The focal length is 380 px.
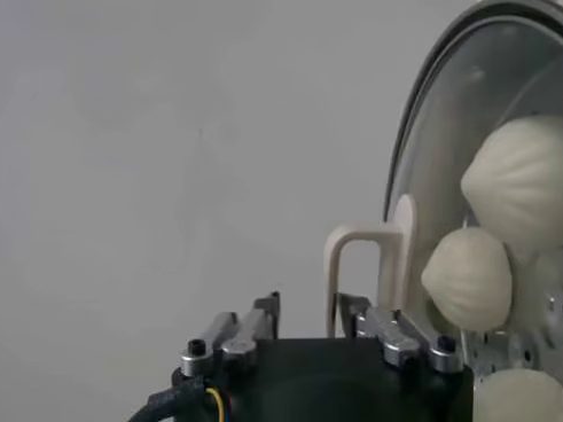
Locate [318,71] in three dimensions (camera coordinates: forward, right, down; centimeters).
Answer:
(55.3, 5.4, -20.4)

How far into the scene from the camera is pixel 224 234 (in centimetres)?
57.4

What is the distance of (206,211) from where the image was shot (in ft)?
1.88

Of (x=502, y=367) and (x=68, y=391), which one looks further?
(x=68, y=391)

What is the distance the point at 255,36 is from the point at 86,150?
30.5cm

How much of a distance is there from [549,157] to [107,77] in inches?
22.51

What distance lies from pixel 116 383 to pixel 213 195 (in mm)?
340

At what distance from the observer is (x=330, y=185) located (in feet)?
1.84

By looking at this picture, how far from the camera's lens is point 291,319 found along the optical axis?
1.905 ft

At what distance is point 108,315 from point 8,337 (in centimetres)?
17.0

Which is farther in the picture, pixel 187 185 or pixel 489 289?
pixel 187 185

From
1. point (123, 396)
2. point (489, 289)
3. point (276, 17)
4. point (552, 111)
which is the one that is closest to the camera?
point (552, 111)

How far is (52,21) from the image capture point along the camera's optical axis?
1.846 feet

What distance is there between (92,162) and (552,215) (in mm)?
579

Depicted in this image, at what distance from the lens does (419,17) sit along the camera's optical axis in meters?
0.54

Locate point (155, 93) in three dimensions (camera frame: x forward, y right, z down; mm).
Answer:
(563, -187, -174)

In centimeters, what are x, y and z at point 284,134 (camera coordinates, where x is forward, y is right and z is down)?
(56.1, 0.5, -11.3)

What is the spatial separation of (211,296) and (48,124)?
0.36 metres

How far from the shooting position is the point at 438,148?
30.1cm

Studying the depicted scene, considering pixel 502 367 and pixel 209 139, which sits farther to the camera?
pixel 209 139

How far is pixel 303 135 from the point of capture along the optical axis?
0.56 m

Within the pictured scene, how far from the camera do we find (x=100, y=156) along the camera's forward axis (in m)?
0.57

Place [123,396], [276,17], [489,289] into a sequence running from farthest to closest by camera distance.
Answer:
[123,396] > [276,17] > [489,289]
